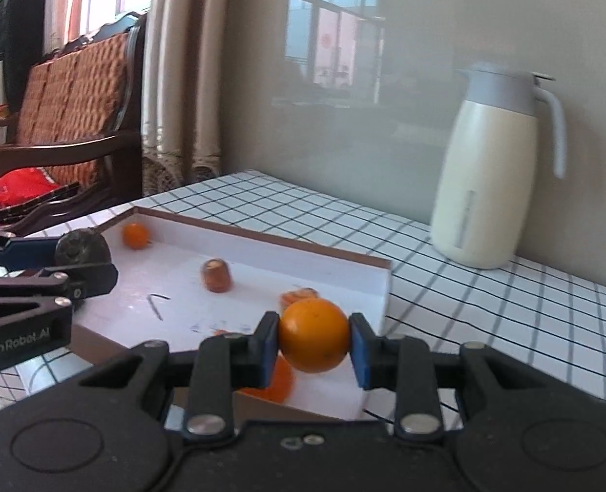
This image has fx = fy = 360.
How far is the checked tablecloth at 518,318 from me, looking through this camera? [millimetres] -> Roughly 356 millimetres from the viewpoint.
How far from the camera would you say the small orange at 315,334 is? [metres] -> I'd say 0.129 metres.
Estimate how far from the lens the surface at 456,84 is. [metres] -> Roughly 0.492 metres from the viewpoint.
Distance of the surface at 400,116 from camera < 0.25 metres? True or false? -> false
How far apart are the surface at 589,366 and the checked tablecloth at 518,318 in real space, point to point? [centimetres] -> Roughly 10.6 centimetres in a straight line.
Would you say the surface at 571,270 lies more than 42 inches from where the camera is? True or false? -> false
